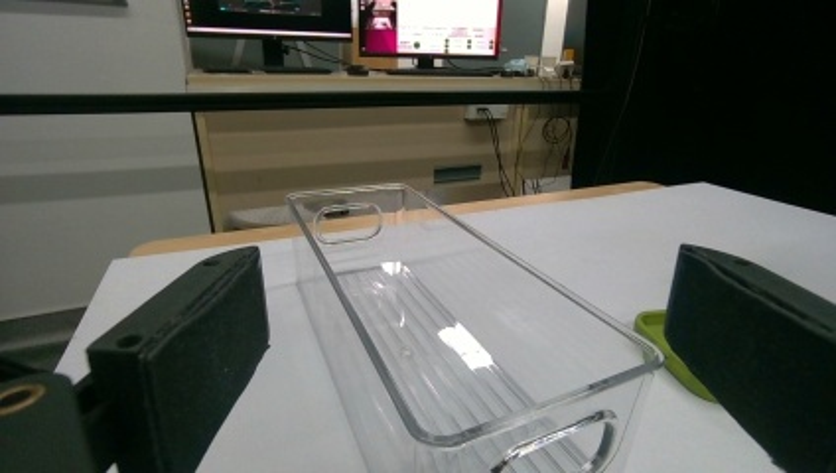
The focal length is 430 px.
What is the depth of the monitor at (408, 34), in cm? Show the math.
True span ≈ 60.6 cm
Endpoints: (359, 34), (499, 34)
Span in the image = 499 - 359 = 140 px
Depth = focal length * true span / span in the image = 430 * 60.6 / 140 = 186.1 cm
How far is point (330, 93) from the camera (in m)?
1.11
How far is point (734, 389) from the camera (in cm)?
7.6
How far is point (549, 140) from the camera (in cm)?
183.1
